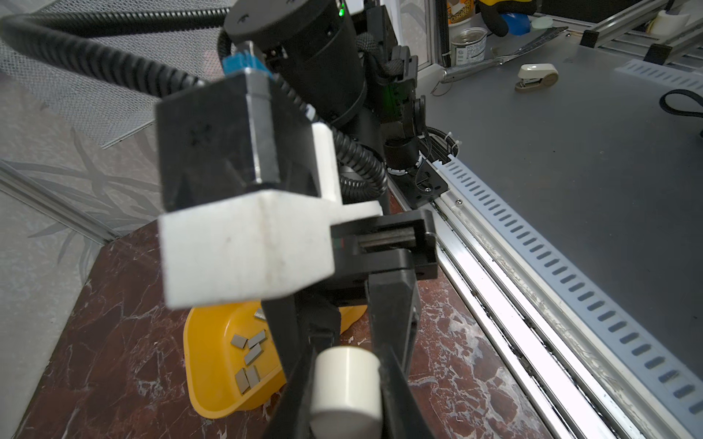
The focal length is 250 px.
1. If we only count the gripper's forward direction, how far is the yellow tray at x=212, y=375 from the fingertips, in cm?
13.8 cm
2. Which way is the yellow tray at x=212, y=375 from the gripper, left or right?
left
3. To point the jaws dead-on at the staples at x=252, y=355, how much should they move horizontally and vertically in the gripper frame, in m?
0.132 m to the left, 0.223 m down
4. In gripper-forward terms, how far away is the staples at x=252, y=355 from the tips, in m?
0.165 m
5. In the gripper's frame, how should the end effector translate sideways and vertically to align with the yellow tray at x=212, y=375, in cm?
17.2 cm to the left, 22.0 cm down
